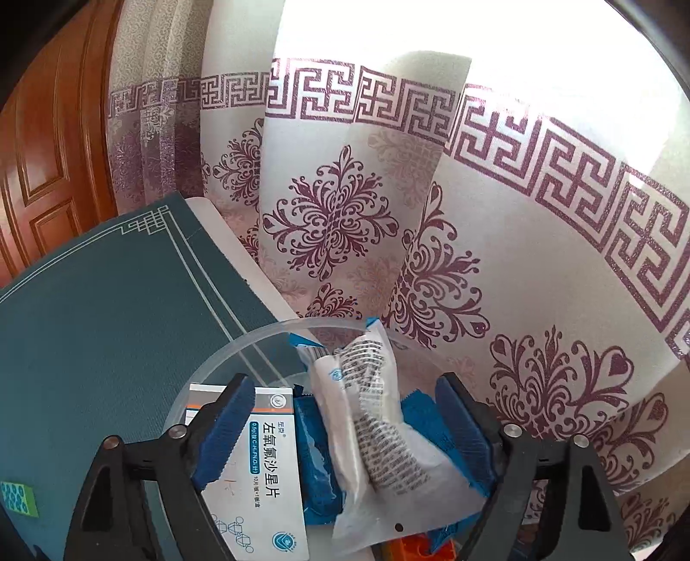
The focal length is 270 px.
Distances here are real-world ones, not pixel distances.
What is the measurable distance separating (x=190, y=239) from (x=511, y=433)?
1.169 feet

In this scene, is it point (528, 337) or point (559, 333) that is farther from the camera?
point (528, 337)

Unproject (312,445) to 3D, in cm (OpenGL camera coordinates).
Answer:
(-1.9, -8.0, -13.3)

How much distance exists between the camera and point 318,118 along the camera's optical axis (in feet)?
0.51

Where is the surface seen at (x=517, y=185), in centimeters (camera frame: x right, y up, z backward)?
(8.9, 6.1, -10.8)

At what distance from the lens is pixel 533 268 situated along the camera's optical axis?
12.4 cm

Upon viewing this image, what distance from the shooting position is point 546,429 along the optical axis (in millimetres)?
110

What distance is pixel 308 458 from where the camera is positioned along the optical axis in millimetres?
127

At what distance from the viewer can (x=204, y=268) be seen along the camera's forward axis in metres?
0.26

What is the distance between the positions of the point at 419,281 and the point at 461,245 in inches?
1.67

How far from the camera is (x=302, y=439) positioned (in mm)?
135

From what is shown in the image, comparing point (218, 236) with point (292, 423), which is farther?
point (218, 236)

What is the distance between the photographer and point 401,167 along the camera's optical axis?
0.21 m

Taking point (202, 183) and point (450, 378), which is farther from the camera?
point (202, 183)

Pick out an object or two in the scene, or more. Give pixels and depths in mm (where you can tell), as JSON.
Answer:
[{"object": "clear plastic bowl", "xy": [224, 358]}, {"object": "green brick", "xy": [17, 499]}, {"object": "white printed packet", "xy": [375, 423]}, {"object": "patterned curtain", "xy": [431, 215], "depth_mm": 153}, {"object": "white medicine box", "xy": [263, 475], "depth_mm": 107}]

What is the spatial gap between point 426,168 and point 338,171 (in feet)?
0.24

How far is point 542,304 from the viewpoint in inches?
4.84

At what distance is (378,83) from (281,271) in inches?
7.76
